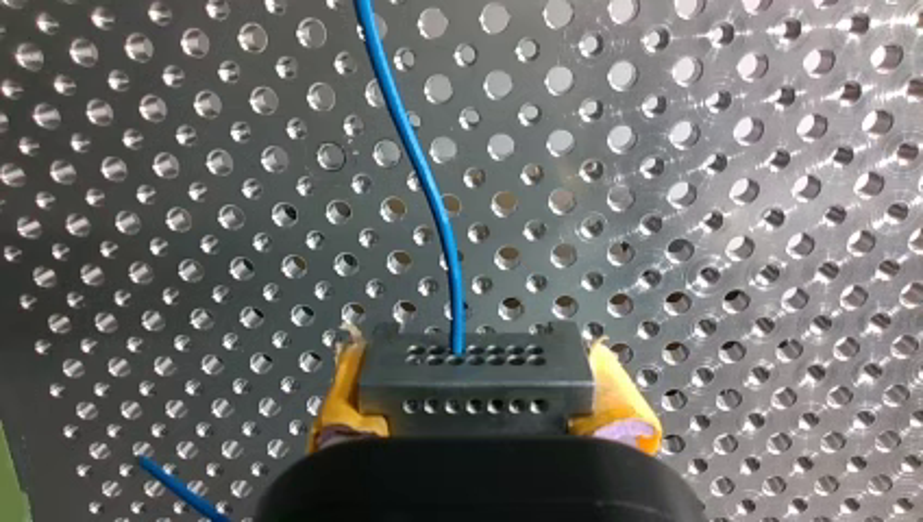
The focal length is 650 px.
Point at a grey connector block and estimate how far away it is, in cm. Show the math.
Pixel: (503, 390)
Edges: (359, 381), (590, 378)
Size in the image = √((590 - 359)² + (381 - 378)²) = 231 px
Real size ≈ 4.0 cm
Distance = focal length × real size / size in the image = 650 × 4.0 / 231 = 11.3 cm
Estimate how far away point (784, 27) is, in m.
0.203
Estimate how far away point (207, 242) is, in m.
0.247
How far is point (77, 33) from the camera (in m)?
0.222
